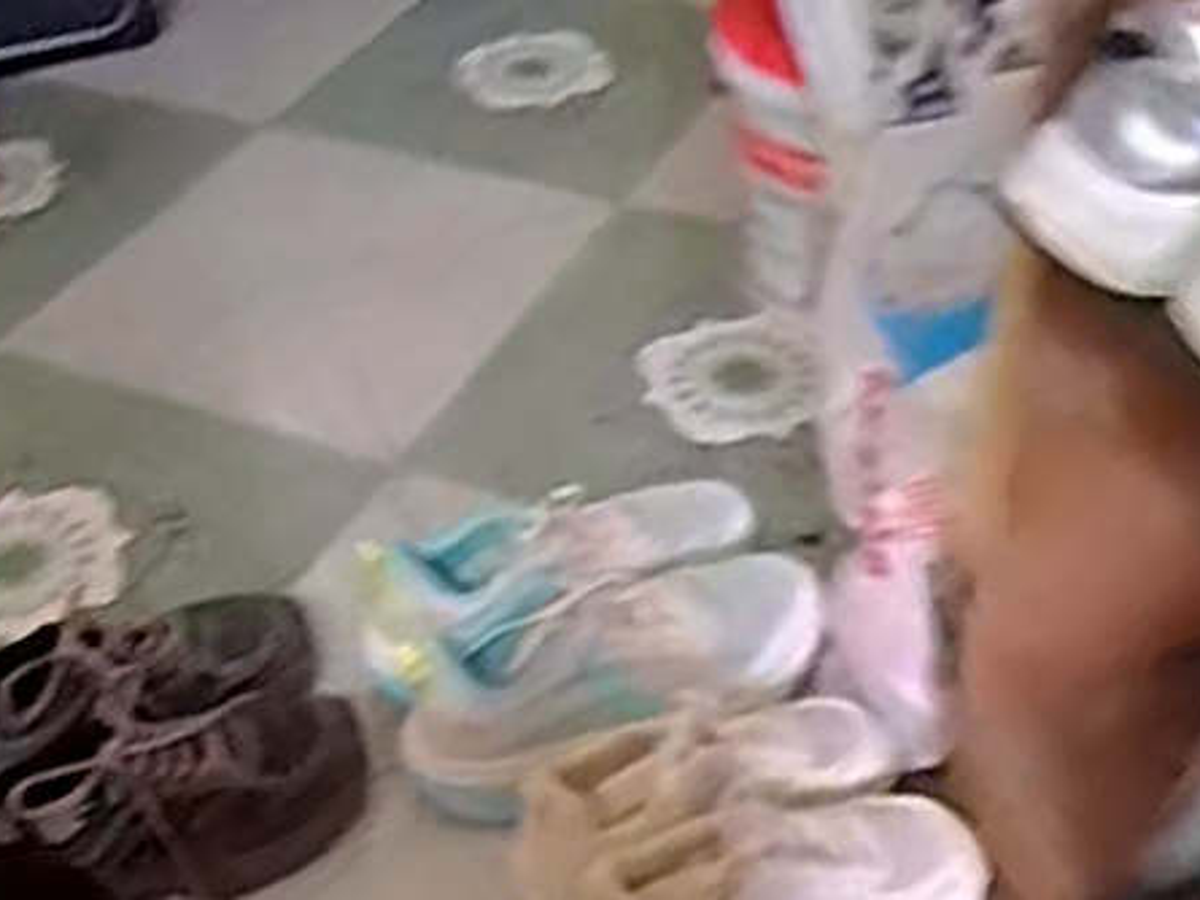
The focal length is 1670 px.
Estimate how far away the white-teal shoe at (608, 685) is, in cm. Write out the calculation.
Opposite edges: (398, 754), (824, 613)
Actual size across the line of sight ≈ 29.3 cm
Size in pixels = √((824 − 398)² + (754 − 613)²) = 449 px
Distance = focal length × actual size / size in pixels = 1670 × 29.3 / 449 = 109.0 cm
